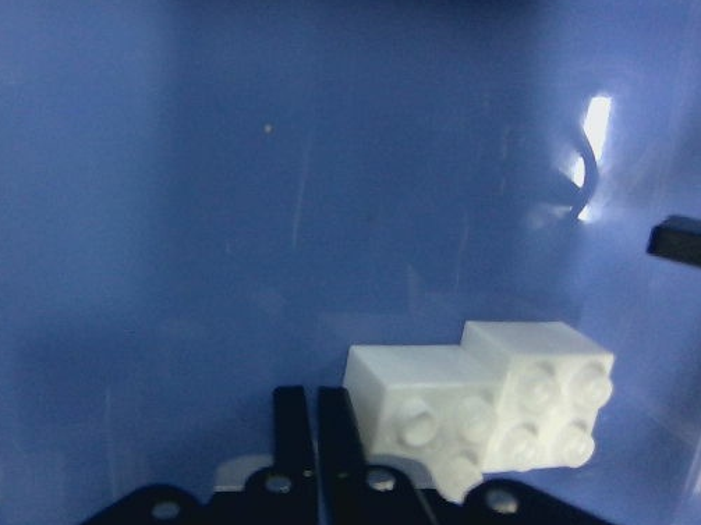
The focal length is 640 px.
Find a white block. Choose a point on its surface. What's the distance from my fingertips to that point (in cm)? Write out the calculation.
Where the fingertips would meet: pixel (311, 428), depth ≈ 16.0 cm
White block: pixel (553, 372), depth ≈ 15.4 cm
Forward = object depth − fingertip depth = 15.4 − 16.0 = -0.6 cm
Right of the fingertips ≈ 5.7 cm
Down from the fingertips ≈ -1.6 cm
Straight-line distance = √(forward² + right² + down²) = √((-0.6)² + 5.7² + (-1.6)²) = 6.0 cm
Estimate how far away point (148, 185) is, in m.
0.13
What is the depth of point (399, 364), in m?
0.15
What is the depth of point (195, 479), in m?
0.16
